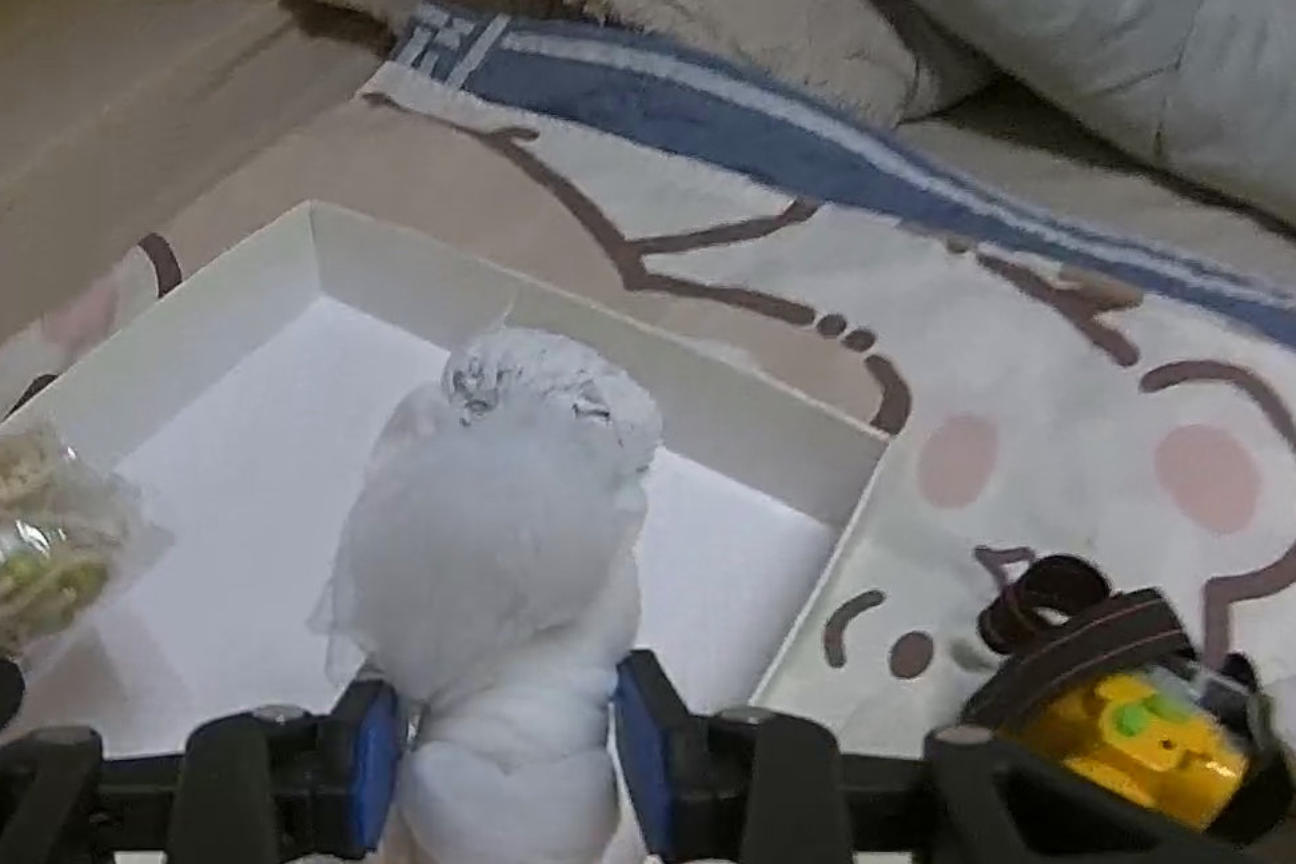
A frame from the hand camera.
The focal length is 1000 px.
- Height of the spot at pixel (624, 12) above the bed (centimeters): 4.5
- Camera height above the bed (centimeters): 29.3
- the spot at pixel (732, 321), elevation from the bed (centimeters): 0.0
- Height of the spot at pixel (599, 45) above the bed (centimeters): 2.8
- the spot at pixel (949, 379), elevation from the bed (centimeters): 0.0
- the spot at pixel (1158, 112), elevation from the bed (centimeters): 2.0
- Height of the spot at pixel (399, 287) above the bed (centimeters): 1.6
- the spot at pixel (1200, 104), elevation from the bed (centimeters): 3.4
